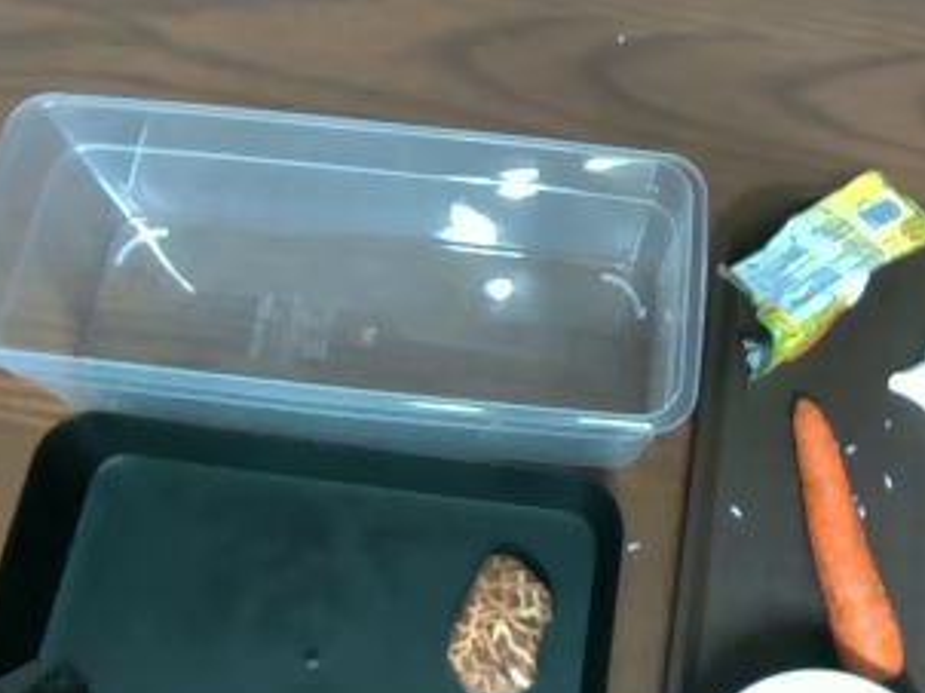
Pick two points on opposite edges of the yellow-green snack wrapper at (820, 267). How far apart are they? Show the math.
True size ≈ 5.2 cm
Edge pixels: (788, 225), (849, 305)
Size in pixels = √((849 - 788)² + (305 - 225)²) = 101 px
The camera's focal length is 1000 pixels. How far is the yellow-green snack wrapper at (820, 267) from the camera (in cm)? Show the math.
Depth = focal length · true size / size in pixels = 1000 · 5.2 / 101 = 51.5 cm
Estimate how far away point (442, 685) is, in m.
0.452
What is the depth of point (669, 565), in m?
0.477
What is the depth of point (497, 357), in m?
0.515
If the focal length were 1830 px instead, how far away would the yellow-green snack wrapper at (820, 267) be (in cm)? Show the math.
Depth = focal length · true size / size in pixels = 1830 · 5.2 / 101 = 94.2 cm
